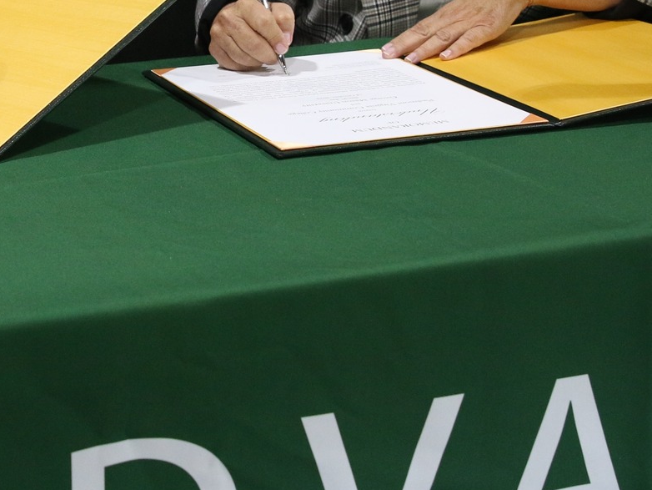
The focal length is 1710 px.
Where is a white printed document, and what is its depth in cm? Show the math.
Pixel: (343, 101)
Opposite edges: (155, 70), (548, 122)
Size in the image = √((548 − 155)² + (122 − 70)²) = 396 px
Real size ≈ 28.9 cm
Depth = focal length × real size ÷ size in the image = 1710 × 28.9 ÷ 396 = 124.8 cm
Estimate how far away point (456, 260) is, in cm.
97.0
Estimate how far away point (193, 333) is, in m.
0.931
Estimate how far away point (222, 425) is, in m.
0.943
